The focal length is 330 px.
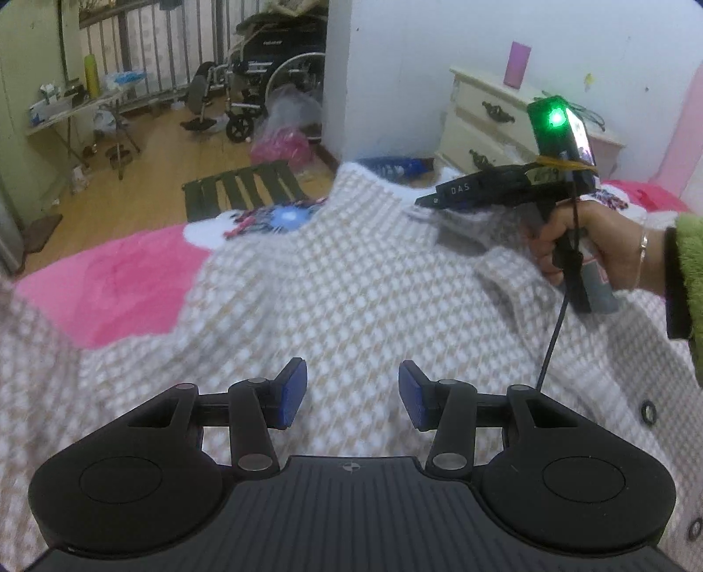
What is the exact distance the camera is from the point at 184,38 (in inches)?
65.76

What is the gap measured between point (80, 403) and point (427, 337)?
0.797ft

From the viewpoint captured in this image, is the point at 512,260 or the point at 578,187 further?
the point at 512,260

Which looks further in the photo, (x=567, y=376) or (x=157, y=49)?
(x=157, y=49)

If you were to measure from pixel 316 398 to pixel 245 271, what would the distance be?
0.088m

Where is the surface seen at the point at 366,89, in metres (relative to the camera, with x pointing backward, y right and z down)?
(-1.024, 0.054, -0.747)

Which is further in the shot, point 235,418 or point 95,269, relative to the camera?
point 95,269

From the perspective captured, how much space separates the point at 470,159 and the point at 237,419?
1145 millimetres

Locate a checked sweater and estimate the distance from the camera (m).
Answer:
[352, 282], 0.244 m

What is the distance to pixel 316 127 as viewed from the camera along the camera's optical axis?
1319mm

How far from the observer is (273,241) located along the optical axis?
254mm

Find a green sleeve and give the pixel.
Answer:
[688,282]

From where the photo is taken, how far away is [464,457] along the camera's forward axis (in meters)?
0.066

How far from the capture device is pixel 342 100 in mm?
1075

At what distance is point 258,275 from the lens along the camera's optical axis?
7.94 inches

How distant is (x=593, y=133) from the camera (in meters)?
0.645

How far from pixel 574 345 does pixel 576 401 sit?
5.2 cm

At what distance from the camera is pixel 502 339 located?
220 millimetres

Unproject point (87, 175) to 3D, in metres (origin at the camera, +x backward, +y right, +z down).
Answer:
(-1.310, -1.453, -0.679)
